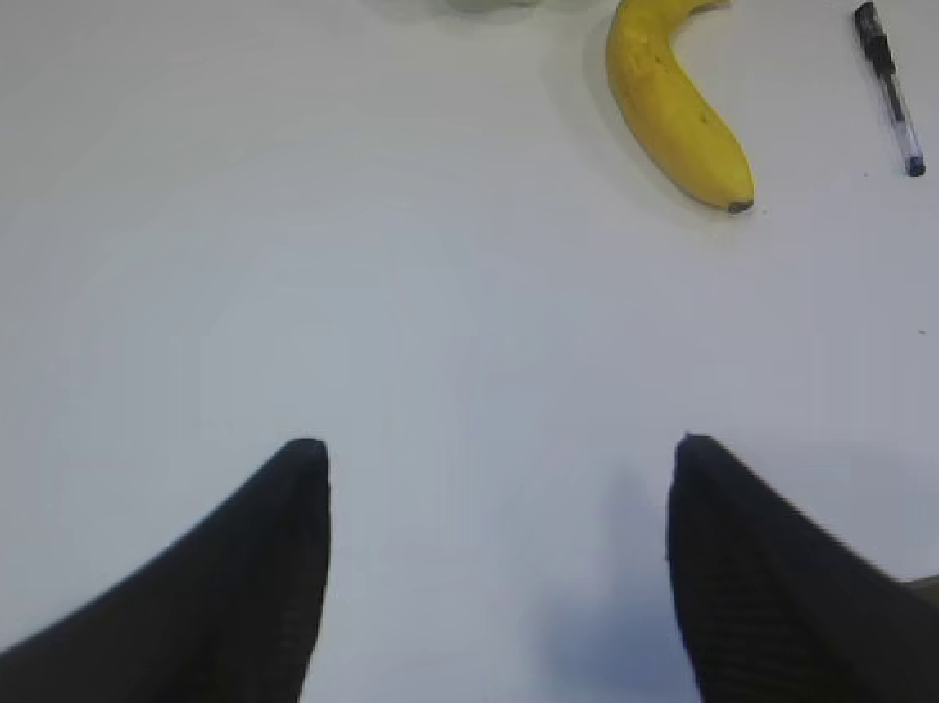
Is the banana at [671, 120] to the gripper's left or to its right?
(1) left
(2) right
(2)

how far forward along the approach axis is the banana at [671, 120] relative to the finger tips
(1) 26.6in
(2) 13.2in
(2)

